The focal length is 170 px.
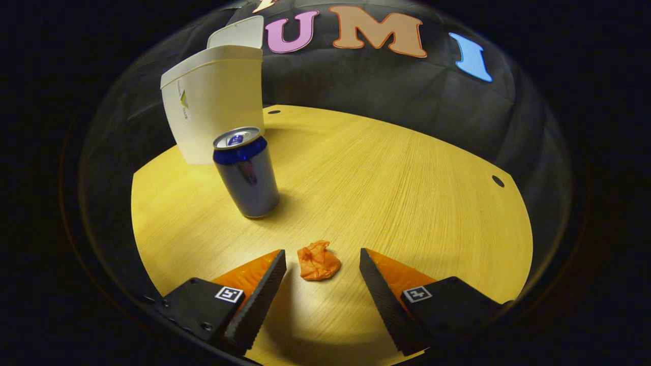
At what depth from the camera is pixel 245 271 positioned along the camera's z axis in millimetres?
99

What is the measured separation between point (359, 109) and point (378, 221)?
21.56 inches

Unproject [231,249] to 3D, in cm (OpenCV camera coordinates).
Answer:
(-9.5, 6.0, 14.9)

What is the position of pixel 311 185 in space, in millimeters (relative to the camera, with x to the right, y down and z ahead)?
(-15, -21, 223)

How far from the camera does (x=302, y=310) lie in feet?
0.359

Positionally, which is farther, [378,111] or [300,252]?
[378,111]

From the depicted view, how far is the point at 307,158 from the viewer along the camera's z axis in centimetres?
27.4

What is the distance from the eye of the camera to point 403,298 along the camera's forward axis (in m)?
0.066

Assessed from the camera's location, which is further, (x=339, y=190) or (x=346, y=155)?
(x=346, y=155)

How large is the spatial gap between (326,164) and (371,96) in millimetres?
440

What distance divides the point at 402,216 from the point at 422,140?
341 millimetres

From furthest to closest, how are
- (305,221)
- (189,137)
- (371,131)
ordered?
1. (371,131)
2. (189,137)
3. (305,221)

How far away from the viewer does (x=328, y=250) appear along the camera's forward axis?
15.4 centimetres

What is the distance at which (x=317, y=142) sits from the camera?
324 mm

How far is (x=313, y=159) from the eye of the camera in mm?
273

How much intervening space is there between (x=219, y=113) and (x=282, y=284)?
0.891 ft

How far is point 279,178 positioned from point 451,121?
58.6 centimetres

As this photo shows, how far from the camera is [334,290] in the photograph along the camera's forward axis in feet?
0.408

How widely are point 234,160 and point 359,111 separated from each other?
580 millimetres

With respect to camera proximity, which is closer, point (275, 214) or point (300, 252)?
point (300, 252)

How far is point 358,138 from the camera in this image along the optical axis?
0.346 meters

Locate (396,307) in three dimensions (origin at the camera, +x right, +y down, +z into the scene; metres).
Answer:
(0.038, 0.062, 0.061)

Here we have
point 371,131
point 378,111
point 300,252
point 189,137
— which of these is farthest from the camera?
point 378,111
